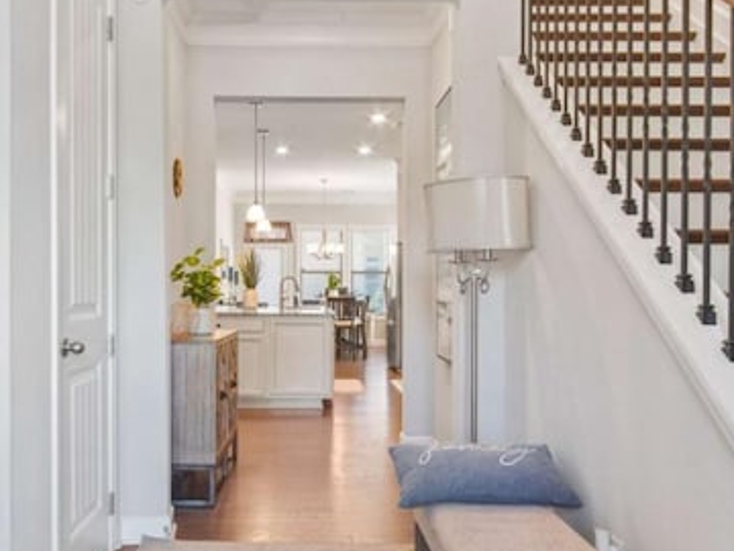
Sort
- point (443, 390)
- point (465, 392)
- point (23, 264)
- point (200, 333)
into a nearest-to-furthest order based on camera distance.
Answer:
1. point (23, 264)
2. point (465, 392)
3. point (200, 333)
4. point (443, 390)

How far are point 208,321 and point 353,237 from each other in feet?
34.5

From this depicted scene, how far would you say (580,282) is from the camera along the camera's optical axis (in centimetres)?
254

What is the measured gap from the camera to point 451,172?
356 centimetres

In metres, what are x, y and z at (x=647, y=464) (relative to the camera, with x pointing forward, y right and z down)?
(2.05, 0.75, 0.51)

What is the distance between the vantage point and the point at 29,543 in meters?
2.09

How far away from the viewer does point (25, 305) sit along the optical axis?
210cm

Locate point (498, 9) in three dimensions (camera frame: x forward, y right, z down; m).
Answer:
(3.40, 0.58, -1.18)

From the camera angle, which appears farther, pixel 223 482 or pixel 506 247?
pixel 223 482

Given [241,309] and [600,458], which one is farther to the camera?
[241,309]

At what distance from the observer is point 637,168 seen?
268cm

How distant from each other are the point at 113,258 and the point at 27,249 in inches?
39.8

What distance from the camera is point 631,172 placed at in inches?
89.1

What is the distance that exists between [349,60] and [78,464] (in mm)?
3780

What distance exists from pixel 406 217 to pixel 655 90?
263 centimetres

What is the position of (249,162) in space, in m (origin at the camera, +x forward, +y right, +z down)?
(10.87, -1.73, -1.66)

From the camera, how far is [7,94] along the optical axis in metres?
1.99

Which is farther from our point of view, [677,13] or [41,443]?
[677,13]

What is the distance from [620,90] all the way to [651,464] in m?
1.74

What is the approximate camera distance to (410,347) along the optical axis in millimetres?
5292

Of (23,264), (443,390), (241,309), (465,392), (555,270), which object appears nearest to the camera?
(23,264)

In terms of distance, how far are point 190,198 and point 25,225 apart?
338cm

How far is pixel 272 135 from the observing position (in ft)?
29.6
